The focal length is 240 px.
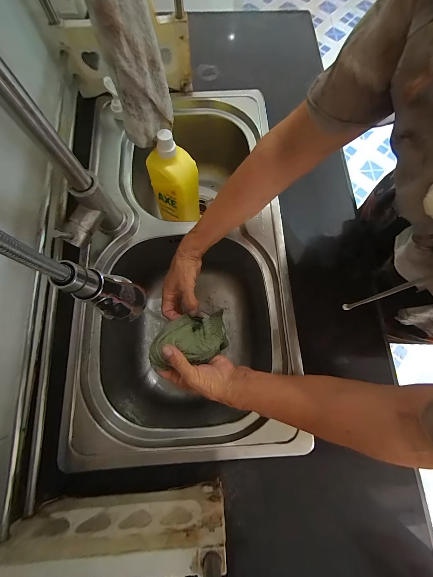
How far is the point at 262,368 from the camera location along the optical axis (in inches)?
22.19

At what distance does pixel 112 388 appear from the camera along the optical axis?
0.420 meters

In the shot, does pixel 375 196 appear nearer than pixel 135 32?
No

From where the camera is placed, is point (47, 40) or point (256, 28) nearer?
point (47, 40)

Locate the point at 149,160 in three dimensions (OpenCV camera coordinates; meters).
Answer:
(-0.130, -0.248, 0.461)

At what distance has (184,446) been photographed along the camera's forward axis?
1.150 ft

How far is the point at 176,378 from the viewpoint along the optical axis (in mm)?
364

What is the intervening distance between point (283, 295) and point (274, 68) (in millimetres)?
671

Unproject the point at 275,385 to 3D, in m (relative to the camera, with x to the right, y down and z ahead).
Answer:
(0.079, 0.131, 0.319)

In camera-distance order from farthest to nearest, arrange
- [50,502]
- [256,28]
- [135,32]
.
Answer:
[256,28]
[50,502]
[135,32]

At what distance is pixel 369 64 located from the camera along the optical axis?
200 mm

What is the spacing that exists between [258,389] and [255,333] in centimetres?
26.8

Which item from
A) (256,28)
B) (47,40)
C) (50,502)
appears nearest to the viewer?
(50,502)

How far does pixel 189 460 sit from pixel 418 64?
1.563 feet

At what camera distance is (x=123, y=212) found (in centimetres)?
44.5

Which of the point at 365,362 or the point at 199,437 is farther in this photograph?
the point at 365,362

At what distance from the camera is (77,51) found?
18.29 inches

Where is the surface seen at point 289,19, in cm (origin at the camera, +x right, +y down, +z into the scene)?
(18.7, -69.0, 60.9)

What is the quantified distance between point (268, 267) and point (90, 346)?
33.8 cm

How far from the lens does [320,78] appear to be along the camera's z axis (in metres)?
0.254

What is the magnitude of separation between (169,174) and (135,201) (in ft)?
0.297

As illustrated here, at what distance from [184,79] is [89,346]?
0.586 m

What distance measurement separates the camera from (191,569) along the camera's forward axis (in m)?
0.219
